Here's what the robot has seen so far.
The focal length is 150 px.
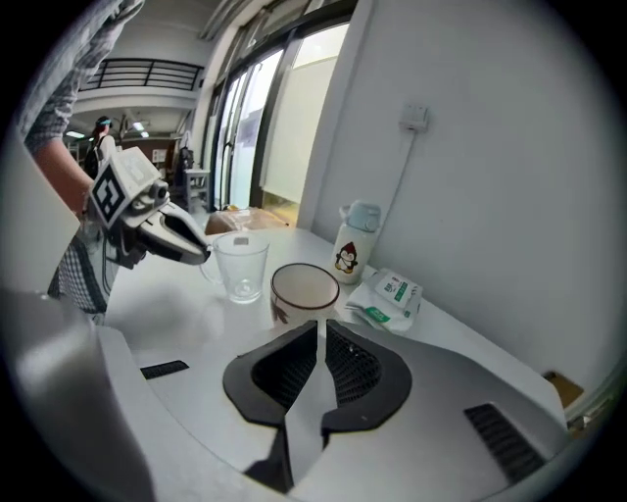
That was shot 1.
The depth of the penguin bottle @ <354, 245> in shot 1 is 29cm.
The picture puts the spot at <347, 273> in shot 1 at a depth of 32cm.
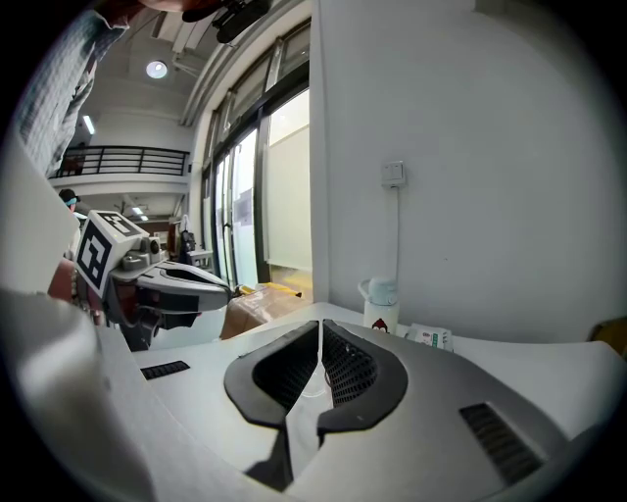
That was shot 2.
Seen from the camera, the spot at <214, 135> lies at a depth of 239cm.
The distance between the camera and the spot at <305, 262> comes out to 120cm.
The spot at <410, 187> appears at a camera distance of 44cm.
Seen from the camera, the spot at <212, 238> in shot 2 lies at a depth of 238cm.
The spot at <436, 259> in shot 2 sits 41cm from the camera.
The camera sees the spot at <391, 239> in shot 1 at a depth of 47cm.
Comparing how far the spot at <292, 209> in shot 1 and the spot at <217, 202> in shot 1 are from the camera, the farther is the spot at <217, 202> in shot 1.
